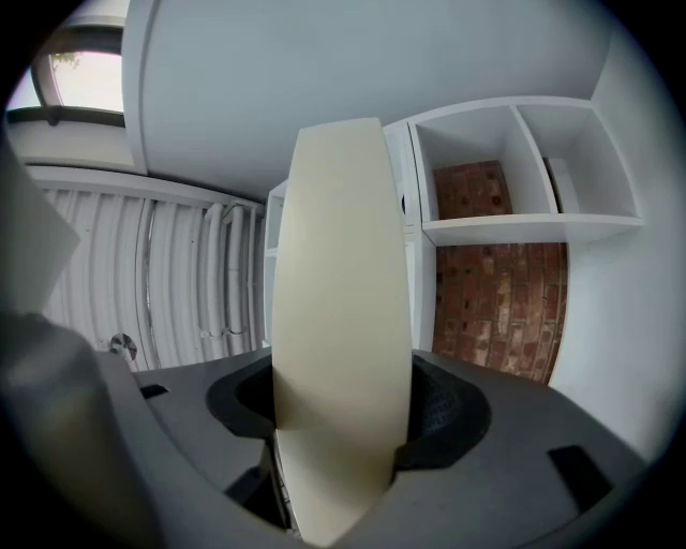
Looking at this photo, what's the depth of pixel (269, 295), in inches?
28.0 inches or so.
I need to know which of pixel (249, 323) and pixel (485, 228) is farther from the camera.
Pixel (249, 323).
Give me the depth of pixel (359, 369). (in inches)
Around 2.4 inches.
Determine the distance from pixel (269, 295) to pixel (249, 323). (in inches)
~31.0 inches
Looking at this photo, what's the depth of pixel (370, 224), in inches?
The depth is 3.0 inches.
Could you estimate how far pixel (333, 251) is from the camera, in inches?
It's about 2.9 inches away.
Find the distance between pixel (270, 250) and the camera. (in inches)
Close to 26.5 inches.
